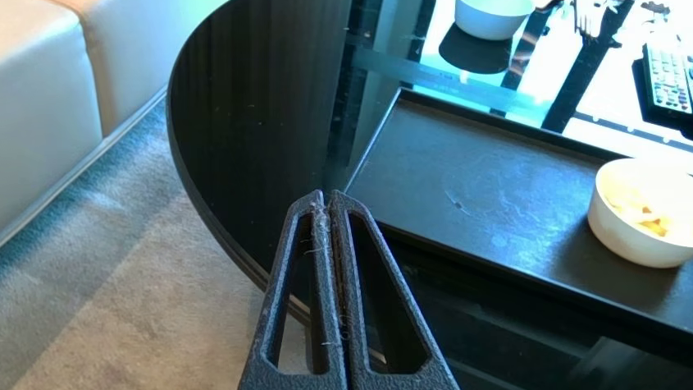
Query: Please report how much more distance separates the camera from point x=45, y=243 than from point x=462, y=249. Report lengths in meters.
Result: 0.487
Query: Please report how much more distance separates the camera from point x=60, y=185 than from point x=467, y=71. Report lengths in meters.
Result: 0.141
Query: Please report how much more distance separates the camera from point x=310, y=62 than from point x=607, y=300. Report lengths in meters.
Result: 0.261
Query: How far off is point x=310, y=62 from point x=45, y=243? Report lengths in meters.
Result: 0.658
